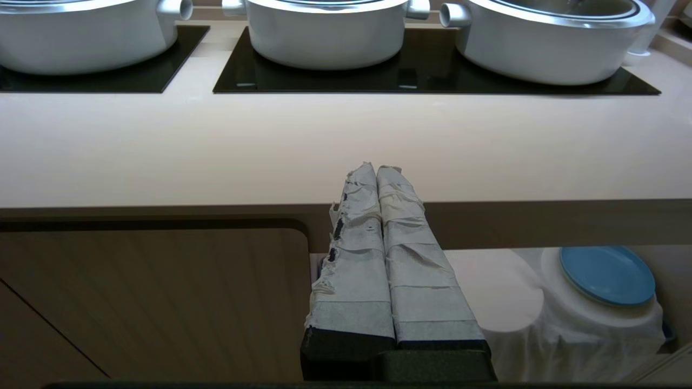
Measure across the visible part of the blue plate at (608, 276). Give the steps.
Physical size ≈ 18.4 cm
Endpoints: (567, 276), (652, 276)
Size in the image = 652 - 567 = 85 px
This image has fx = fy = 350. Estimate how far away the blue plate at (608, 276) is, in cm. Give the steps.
Depth = focal length × physical size / size in the image = 350 × 18.4 / 85 = 75.8 cm
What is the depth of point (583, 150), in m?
0.490
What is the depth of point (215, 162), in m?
0.441
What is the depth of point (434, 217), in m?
0.412
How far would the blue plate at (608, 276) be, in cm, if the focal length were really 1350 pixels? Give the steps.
Depth = focal length × physical size / size in the image = 1350 × 18.4 / 85 = 292.2 cm
